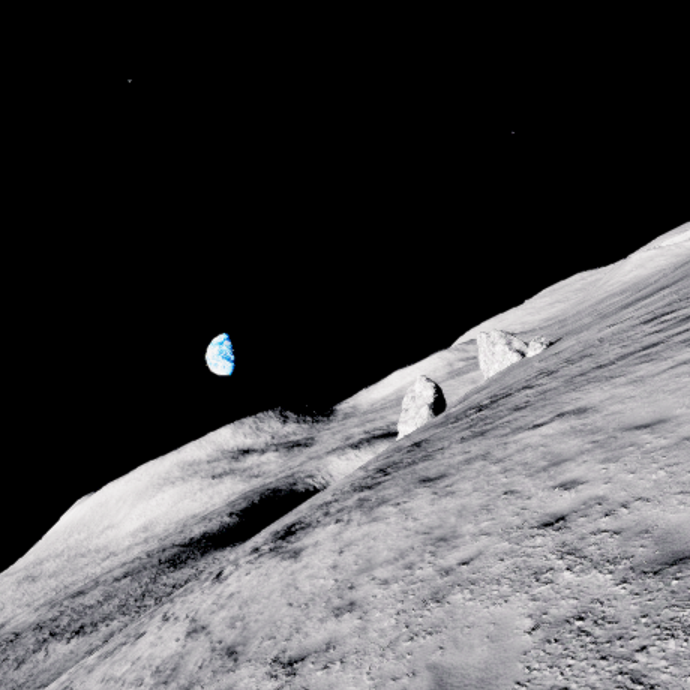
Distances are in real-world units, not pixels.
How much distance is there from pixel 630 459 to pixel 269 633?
6.72 meters

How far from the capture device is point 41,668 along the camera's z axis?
72602mm

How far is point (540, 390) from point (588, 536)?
37.3ft

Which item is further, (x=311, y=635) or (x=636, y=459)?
(x=311, y=635)

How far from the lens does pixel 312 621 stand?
27.1 ft

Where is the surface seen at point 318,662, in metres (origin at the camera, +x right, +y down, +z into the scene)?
(-0.30, 4.21, 6.83)

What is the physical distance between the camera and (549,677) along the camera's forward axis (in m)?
4.18

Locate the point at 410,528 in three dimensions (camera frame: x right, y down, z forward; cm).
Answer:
(137, 367, 990)

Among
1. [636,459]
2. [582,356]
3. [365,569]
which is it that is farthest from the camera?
[582,356]

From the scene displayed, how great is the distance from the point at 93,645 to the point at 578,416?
78.3m

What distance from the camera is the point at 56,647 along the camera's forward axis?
82047 mm

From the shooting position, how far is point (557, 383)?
16.1 metres

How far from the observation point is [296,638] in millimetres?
8013

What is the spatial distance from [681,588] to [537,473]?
180 inches

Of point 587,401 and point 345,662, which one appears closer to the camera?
point 345,662

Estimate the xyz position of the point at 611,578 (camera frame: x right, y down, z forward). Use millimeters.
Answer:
(2774, 2404, 4905)

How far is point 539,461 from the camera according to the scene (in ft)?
30.5

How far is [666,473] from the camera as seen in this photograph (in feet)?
20.2

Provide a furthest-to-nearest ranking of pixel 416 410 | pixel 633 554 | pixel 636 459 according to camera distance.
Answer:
pixel 416 410 → pixel 636 459 → pixel 633 554

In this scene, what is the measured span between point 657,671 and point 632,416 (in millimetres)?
6095

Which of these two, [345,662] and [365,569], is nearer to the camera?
[345,662]

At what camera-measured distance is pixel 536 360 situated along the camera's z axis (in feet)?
98.9

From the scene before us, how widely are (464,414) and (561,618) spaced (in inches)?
698
